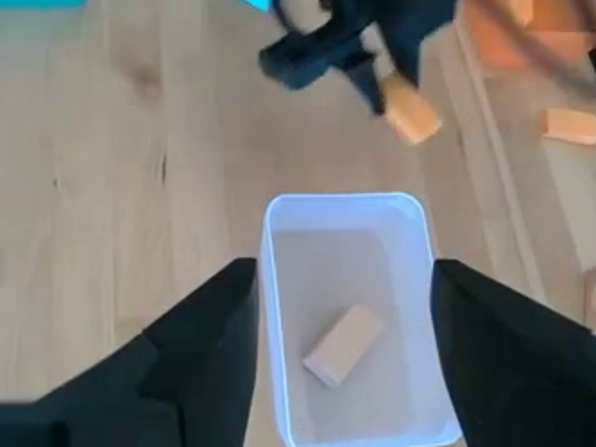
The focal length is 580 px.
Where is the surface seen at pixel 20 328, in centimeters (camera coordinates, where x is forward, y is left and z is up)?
(42.6, 20.7, -7.8)

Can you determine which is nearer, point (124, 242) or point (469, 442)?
point (469, 442)

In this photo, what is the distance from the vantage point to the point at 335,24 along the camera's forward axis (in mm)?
415

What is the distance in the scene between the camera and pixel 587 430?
0.206 ft

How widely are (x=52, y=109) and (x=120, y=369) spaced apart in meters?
0.481

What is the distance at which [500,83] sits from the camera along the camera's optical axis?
62.0 centimetres

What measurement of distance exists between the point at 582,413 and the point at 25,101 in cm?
51.8

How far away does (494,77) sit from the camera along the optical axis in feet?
2.039

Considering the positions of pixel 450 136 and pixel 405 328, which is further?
pixel 450 136

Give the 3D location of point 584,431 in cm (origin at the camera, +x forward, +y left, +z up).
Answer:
(6.4, -3.1, -2.3)

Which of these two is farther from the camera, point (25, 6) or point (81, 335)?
point (25, 6)

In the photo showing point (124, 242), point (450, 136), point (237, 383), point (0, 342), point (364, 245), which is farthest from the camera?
point (450, 136)

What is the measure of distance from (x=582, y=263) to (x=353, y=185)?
0.238 meters

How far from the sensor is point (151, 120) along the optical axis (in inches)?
20.04

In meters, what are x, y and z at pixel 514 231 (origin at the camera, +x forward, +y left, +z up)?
(0.556, -0.208, -0.007)

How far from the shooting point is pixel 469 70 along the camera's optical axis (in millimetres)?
617

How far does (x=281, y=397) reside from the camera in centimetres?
44.4

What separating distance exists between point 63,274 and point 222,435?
0.398 meters

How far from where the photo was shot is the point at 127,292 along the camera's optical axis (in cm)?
45.3

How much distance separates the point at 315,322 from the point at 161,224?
15.1cm

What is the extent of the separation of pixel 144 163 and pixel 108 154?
0.031 meters

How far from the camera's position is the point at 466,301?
0.091m

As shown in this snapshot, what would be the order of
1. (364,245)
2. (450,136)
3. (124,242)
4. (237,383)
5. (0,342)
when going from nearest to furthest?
(237,383) → (0,342) → (124,242) → (364,245) → (450,136)
